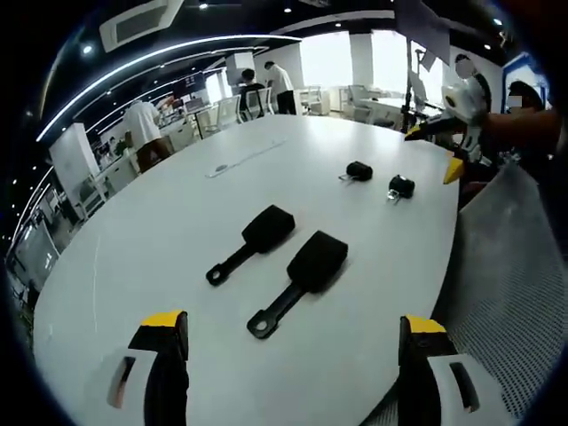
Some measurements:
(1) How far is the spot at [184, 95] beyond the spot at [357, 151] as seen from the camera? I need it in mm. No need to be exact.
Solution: 2689 mm.
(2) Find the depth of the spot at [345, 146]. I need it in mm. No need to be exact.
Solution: 514 mm.
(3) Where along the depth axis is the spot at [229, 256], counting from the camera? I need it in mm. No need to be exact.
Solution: 269 mm.
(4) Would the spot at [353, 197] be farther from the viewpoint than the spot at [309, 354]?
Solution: Yep.
